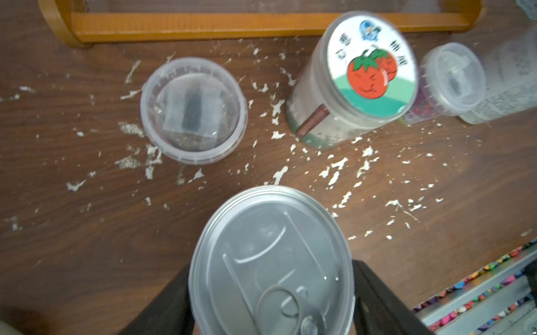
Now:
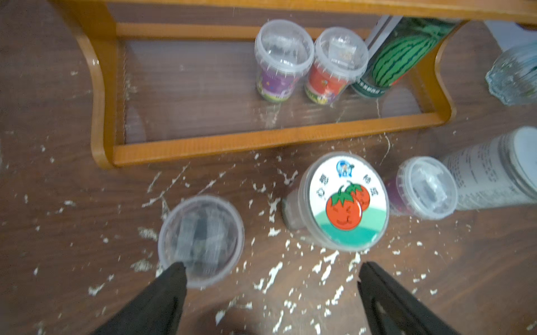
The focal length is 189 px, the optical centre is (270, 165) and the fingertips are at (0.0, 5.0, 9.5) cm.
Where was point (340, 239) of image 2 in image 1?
[363, 107]
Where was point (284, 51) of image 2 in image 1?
out of view
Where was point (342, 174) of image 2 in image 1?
[367, 37]
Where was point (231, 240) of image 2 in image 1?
[231, 116]
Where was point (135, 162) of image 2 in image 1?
[104, 35]
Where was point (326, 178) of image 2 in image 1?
[347, 38]
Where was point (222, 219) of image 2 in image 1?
[220, 91]
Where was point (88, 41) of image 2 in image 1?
out of view
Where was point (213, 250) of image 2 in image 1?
[211, 122]
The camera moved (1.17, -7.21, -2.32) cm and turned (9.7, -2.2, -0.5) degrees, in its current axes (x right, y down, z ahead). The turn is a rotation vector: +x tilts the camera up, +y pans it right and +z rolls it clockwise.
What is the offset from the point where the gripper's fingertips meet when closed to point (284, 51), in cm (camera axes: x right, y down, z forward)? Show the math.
Same point in image 1: out of view, so can't triangulate
Estimated depth ≈ 21.5 cm
Right of the camera ≈ 1.6 cm
Down from the camera ≈ -12.2 cm
Offset = (right, down, depth) − fingertips = (1.6, -12.2, 21.5) − (0.0, 5.0, 9.5) = (1.6, -17.2, 12.0) cm
Between the fingers? no
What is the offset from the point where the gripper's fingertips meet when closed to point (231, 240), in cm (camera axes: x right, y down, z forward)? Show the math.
Same point in image 1: (231, 116)
Lens distortion: small
Corrected for the turn = (231, 116) rotated by (-9.7, 2.2, 0.5) degrees = (240, 149)
Parallax in y = 149 − 240 = -91 px
Pixels from centre = 149 − 165 = -16 px
Depth = (focal length × move down − pixels from centre × move ahead) ÷ parallax = (189 × (-7.21) − (-16) × (-2.32)) ÷ (-91) = (-1362.69 − 37.12) ÷ (-91) = -1399.81 ÷ (-91) = 15.4 cm
Right of the camera ≈ -3.2 cm
Down from the camera ≈ 5.8 cm
Offset = (right, down, depth) − fingertips = (-3.2, 5.8, 15.4) − (0.0, 5.0, 9.5) = (-3.2, 0.8, 5.9) cm
Between the fingers? no
